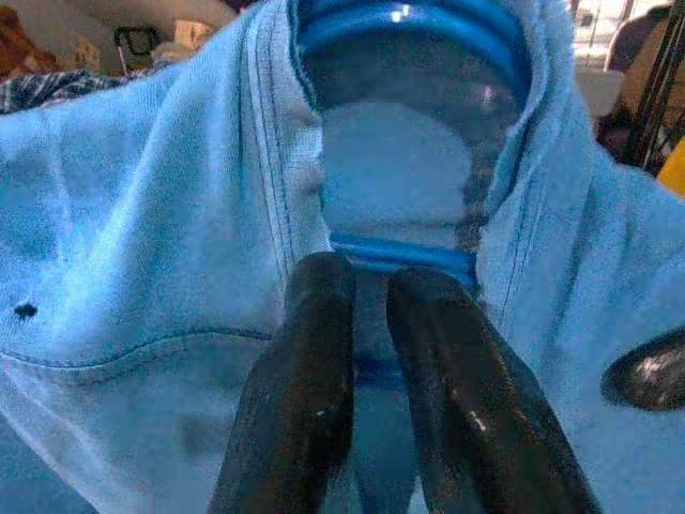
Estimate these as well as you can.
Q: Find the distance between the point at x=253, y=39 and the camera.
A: 9.2 cm from the camera.
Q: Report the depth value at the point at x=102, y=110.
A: 10.8 cm, roughly.
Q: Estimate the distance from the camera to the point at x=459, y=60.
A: 9.3 cm from the camera.
